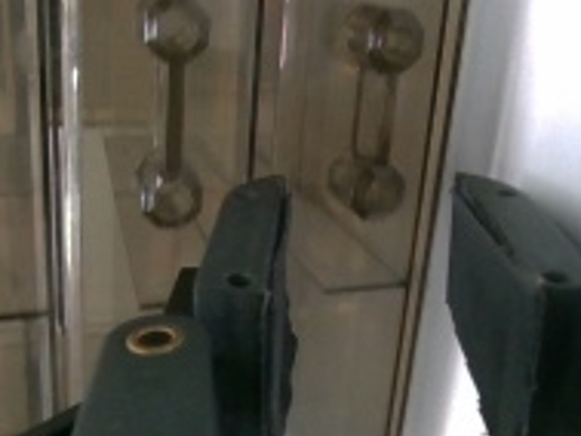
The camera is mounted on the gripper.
### what's the real distance point (x=72, y=397) to point (x=244, y=118)
I need it in metres. Number only.
0.051

### Distance from camera to point (x=348, y=419): does it exceed 0.11m? Answer yes or no.
yes

### What distance is point (x=195, y=32) from the camera at in metres? Number only.
0.100

### Estimate the camera's range to point (x=192, y=124). I need it in metres. Number only.
0.106

### How much distance separates the camera from point (x=244, y=118) in metres? Number only.
0.109

### Please report the distance between the lens and point (x=106, y=7). I need it in metres. Number only.
0.098

### how far away is point (x=72, y=397) from the camera in this shot
I need it in metres. Number only.
0.104

